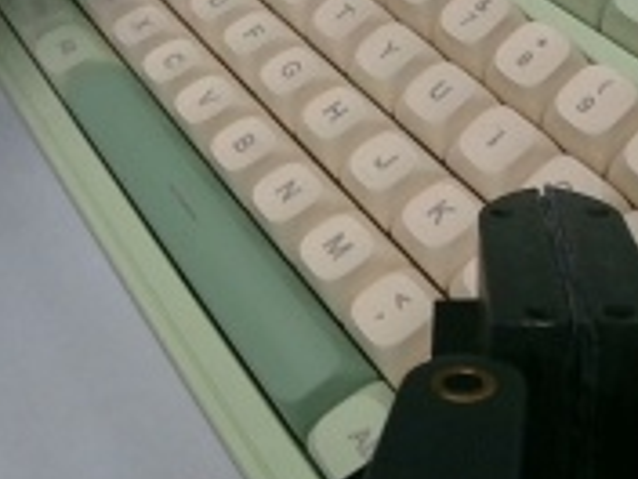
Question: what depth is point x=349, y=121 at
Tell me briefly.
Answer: Point x=349, y=121 is at a depth of 17.1cm.

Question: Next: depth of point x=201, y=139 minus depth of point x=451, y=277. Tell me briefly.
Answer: Point x=201, y=139 is more remote from the camera than point x=451, y=277 by 4.2cm.

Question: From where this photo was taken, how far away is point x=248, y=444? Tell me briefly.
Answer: Point x=248, y=444 sits 14.9cm from the camera.

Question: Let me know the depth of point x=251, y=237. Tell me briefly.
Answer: From the lens, point x=251, y=237 is about 16.8cm away.

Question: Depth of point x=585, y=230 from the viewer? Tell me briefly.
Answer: Point x=585, y=230 lies at roughly 9.0cm from the camera.

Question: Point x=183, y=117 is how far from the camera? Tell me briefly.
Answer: Measured from the camera, point x=183, y=117 is 19.3cm away.

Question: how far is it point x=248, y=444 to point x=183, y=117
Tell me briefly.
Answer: From point x=248, y=444 to point x=183, y=117 it is 8.1cm.

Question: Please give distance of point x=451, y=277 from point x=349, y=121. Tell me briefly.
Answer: Going straight from point x=451, y=277 to point x=349, y=121 covers 4.5cm.

